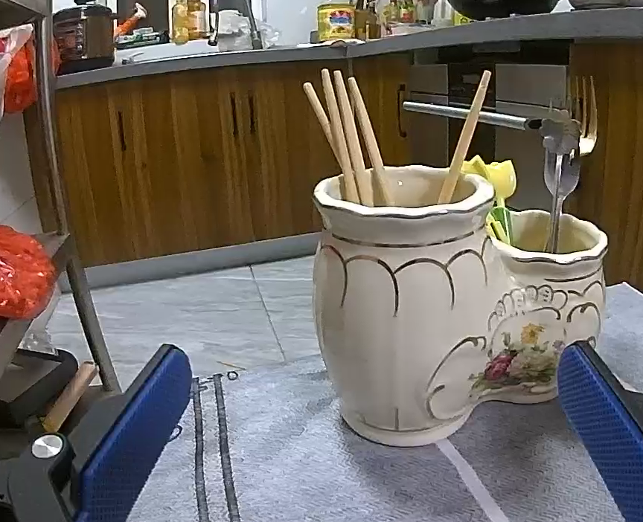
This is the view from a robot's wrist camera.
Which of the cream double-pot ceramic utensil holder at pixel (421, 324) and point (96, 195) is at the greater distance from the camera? Point (96, 195)
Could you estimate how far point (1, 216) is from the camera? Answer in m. About 1.108 m
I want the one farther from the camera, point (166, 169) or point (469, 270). Point (166, 169)
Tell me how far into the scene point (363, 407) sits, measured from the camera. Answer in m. About 0.225 m
